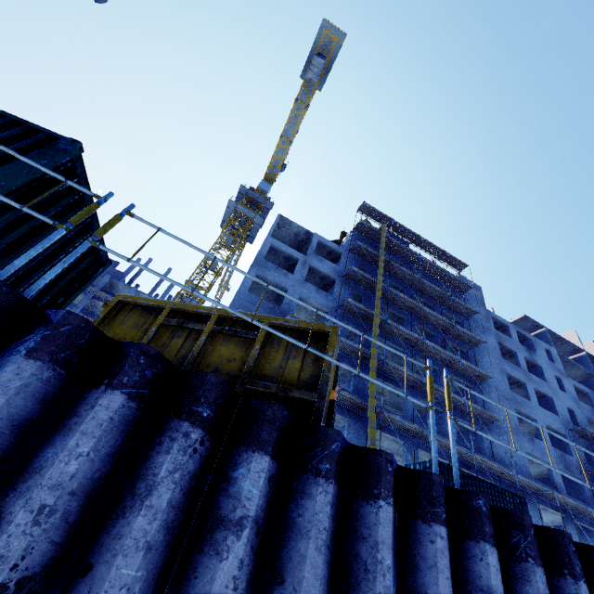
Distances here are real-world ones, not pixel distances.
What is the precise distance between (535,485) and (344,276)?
22.2 metres

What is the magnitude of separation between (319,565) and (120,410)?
151 cm

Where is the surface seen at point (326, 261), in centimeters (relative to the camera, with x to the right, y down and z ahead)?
(283, -346, 2877)

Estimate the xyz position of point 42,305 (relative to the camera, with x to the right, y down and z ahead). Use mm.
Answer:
(-4014, 139, 4680)

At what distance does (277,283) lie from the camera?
24484 mm

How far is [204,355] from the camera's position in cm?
398

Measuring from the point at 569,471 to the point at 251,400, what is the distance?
38779 millimetres

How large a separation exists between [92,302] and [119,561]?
4938 centimetres

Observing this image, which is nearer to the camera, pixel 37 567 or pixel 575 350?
pixel 37 567

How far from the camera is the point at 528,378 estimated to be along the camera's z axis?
1292 inches

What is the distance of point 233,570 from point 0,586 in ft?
3.30

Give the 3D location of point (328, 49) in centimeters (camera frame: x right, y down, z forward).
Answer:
(396, -3152, 3784)

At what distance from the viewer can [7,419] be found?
5.18ft

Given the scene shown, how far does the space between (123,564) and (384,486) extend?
1685mm

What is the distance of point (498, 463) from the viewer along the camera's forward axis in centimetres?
2414

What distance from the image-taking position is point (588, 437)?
30.6m

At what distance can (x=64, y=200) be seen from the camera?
4.25 meters

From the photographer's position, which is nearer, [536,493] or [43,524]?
[43,524]

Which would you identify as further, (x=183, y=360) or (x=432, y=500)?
(x=183, y=360)

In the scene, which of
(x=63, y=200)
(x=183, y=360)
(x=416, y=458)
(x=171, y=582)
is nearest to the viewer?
(x=171, y=582)

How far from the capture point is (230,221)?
4212 centimetres

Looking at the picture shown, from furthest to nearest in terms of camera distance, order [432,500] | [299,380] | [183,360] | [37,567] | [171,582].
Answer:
[183,360]
[299,380]
[432,500]
[171,582]
[37,567]

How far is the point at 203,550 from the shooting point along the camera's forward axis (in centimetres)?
165
